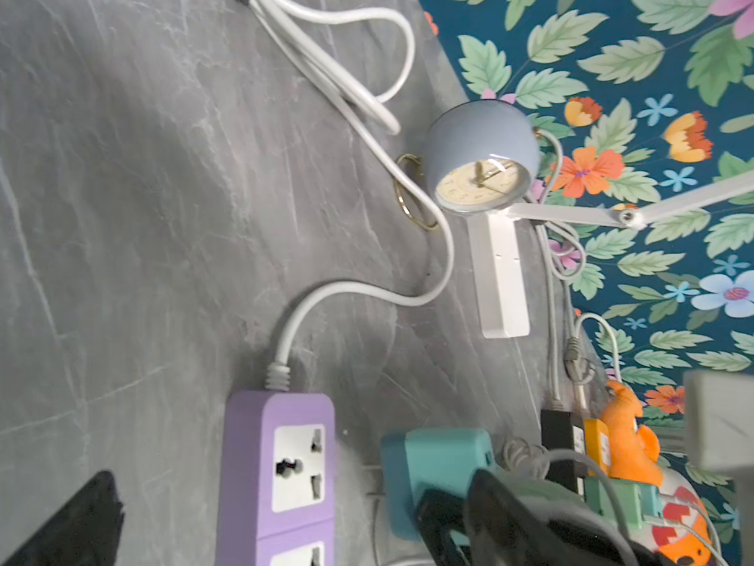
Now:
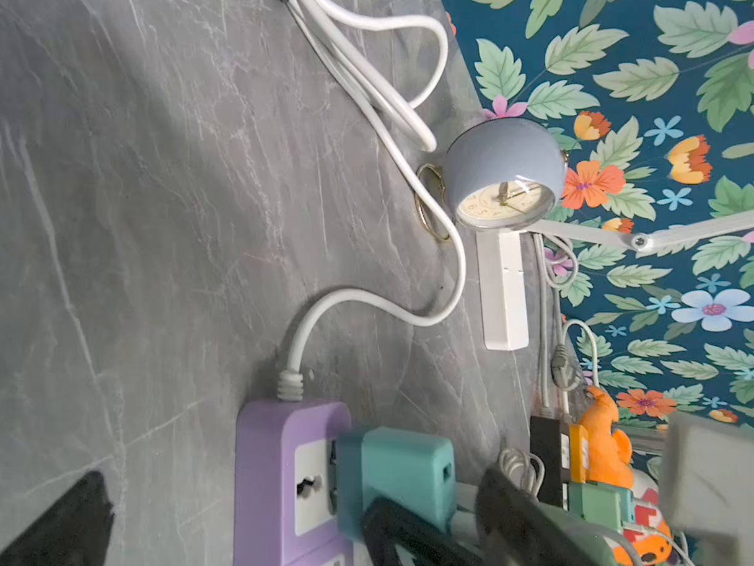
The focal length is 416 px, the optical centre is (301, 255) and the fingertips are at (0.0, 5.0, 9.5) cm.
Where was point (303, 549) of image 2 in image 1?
[282, 526]
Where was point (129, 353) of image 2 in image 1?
[91, 318]
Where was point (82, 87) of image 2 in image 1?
[45, 80]
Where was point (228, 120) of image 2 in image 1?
[190, 111]
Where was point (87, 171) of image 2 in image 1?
[50, 153]
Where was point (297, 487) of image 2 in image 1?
[276, 466]
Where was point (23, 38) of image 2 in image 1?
out of view
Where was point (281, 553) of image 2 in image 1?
[257, 525]
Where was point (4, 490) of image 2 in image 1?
out of view
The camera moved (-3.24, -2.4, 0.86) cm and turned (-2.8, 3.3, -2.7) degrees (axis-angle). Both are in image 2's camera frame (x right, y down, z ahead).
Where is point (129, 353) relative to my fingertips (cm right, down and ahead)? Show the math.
Same point in image 1: (91, 318)
Lens distortion: small
Corrected for the turn = (91, 318) rotated by (2.8, -3.3, 2.7) degrees = (59, 288)
Shift in x = 59 − 129 = -70 px
Pixels from centre = 59 − 301 = -242 px
Depth = (focal length × move right − pixels from centre × move ahead) / shift = (416 × (-3.24) − (-242) × 0.86) / (-70) = (-1347.84 − (-208.12)) / (-70) = -1139.72 / (-70) = 16.3 cm
Right of the camera ≈ -6.7 cm
Down from the camera ≈ 3.6 cm
From the fingertips = (right, down, depth) − fingertips = (-6.7, 3.6, 16.3) − (0.0, 5.0, 9.5) = (-6.7, -1.4, 6.8) cm
Between the fingers? no
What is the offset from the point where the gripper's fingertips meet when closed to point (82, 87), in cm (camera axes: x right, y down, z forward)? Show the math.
Same point in image 1: (45, 80)
Lens distortion: small
Corrected for the turn = (45, 80) rotated by (2.8, -3.3, 2.7) degrees = (14, 35)
Shift in x = 14 − 82 = -68 px
Pixels from centre = 14 − 301 = -287 px
Depth = (focal length × move right − pixels from centre × move ahead) / shift = (416 × (-3.24) − (-287) × 0.86) / (-68) = (-1347.84 − (-246.82)) / (-68) = -1101.02 / (-68) = 16.2 cm
Right of the camera ≈ -8.5 cm
Down from the camera ≈ -6.1 cm
From the fingertips = (right, down, depth) − fingertips = (-8.5, -6.1, 16.2) − (0.0, 5.0, 9.5) = (-8.5, -11.1, 6.7) cm
Between the fingers? no
